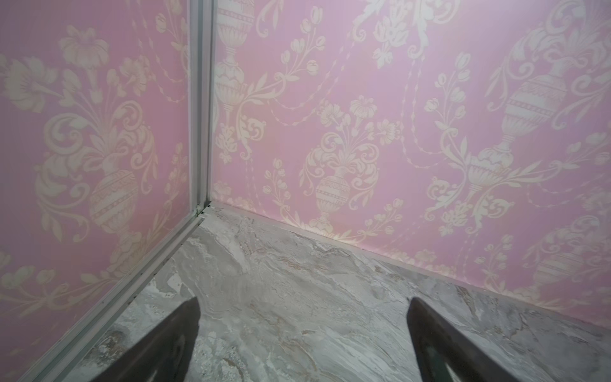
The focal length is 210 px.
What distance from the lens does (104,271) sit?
34.7 cm

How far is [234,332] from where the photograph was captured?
0.325 meters

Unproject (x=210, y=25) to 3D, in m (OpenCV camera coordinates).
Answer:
(-0.171, -0.280, 0.394)

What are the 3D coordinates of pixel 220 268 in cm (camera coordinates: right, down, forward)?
(-15.7, 14.3, 40.5)

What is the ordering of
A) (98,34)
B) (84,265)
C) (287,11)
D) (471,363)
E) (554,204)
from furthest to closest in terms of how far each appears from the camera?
(554,204)
(287,11)
(84,265)
(98,34)
(471,363)

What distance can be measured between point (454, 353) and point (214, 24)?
51.8 cm

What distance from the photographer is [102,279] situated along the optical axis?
0.347m

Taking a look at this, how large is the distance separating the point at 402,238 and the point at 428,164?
19.0 centimetres

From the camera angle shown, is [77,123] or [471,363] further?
[77,123]

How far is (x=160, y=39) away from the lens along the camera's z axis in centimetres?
32.6

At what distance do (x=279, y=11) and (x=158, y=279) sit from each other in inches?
18.86

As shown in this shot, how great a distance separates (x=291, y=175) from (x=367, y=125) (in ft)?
0.654

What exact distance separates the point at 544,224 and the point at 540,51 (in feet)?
1.111

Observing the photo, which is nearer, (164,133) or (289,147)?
(164,133)

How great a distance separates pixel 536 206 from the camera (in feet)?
1.484

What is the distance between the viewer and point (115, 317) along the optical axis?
30.4 centimetres

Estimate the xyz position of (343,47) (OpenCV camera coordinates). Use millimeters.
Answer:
(72, -237, 386)

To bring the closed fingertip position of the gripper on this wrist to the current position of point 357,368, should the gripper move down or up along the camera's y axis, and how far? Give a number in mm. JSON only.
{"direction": "down", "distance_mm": 208}

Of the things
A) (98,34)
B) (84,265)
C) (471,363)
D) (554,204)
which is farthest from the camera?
(554,204)

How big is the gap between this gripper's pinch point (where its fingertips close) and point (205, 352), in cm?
29.2

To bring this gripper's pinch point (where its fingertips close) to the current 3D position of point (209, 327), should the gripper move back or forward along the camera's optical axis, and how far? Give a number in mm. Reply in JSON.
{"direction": "forward", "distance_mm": 226}

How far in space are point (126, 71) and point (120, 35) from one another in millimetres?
39

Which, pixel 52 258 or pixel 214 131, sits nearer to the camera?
pixel 52 258

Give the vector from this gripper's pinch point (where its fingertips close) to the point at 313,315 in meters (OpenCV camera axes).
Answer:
(0.018, 0.160, 0.281)

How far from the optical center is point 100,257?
1.086 feet

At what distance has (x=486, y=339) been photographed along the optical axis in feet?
1.396

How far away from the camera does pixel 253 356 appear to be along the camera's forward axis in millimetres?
307
